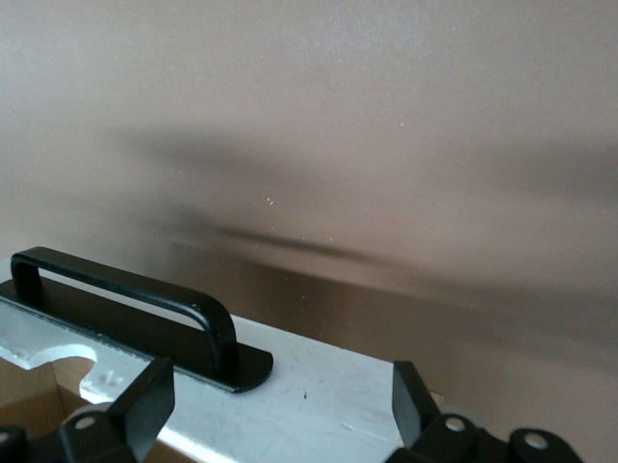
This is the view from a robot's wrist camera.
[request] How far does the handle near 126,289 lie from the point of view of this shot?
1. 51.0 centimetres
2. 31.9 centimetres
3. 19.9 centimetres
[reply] 3.
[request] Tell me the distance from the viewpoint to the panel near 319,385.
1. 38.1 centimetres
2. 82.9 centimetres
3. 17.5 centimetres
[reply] 3.
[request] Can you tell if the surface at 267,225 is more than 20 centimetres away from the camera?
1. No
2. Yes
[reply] 2.
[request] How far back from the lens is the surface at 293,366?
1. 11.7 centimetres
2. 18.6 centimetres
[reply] 2.
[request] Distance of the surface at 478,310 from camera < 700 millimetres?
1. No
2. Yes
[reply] 2.
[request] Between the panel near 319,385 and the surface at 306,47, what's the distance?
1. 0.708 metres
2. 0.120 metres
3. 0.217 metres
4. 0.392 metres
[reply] 3.
